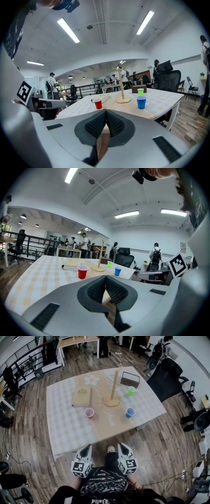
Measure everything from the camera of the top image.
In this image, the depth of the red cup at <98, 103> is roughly 0.41 meters.
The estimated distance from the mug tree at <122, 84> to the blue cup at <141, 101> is 0.27 meters.
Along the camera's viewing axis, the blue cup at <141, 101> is 0.29 meters out.
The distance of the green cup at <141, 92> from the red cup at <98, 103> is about 0.48 meters.
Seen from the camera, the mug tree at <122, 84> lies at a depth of 0.51 meters.
